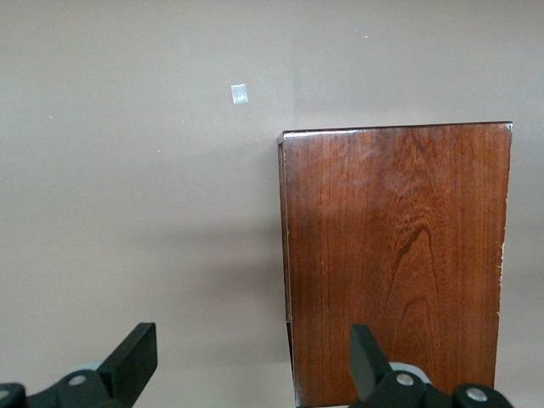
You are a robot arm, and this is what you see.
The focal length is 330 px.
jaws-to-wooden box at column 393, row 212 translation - 5.7 in to the right, 1.5 in up, 8.4 in forward.
